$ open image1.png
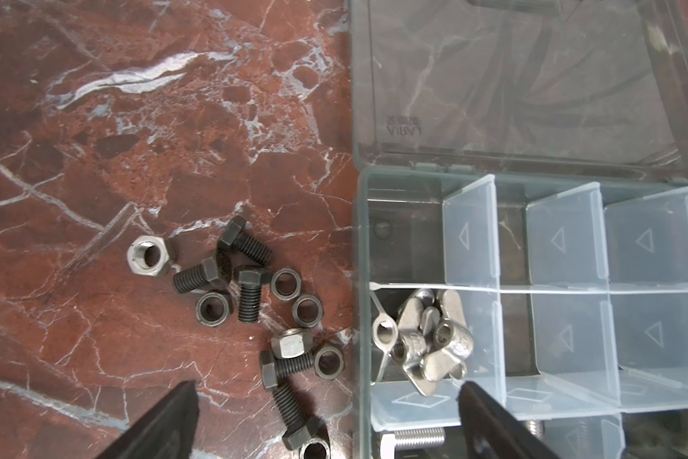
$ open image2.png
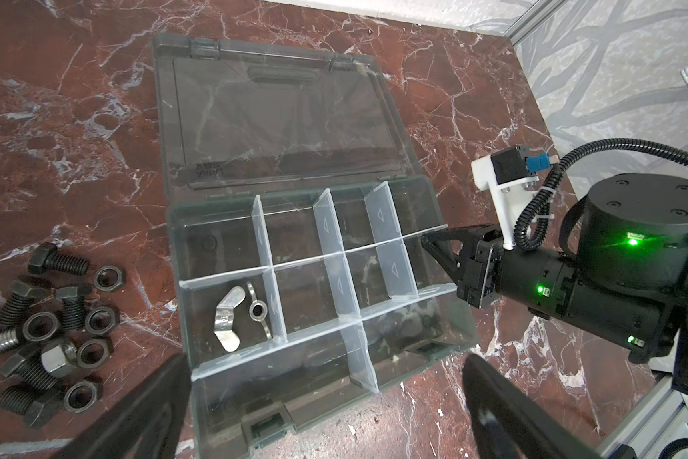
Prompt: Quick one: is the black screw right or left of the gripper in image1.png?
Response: Left.

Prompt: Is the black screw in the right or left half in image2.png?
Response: Left.

